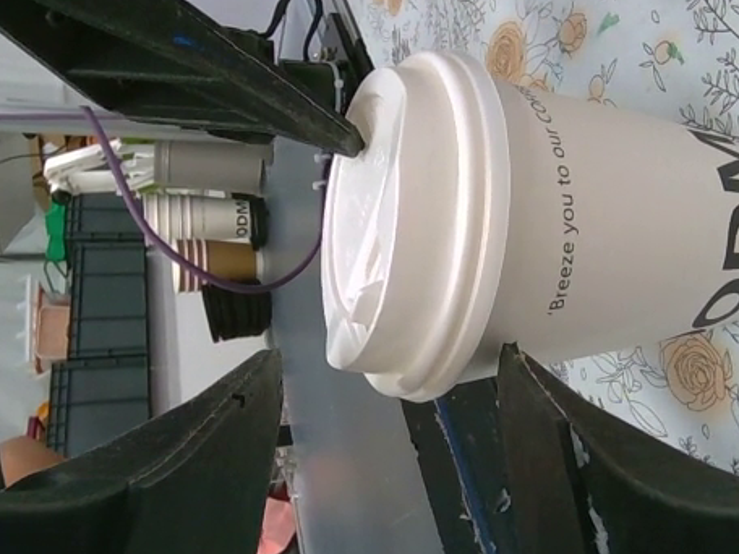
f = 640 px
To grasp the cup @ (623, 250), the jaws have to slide right.
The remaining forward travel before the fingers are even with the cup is 23 mm.
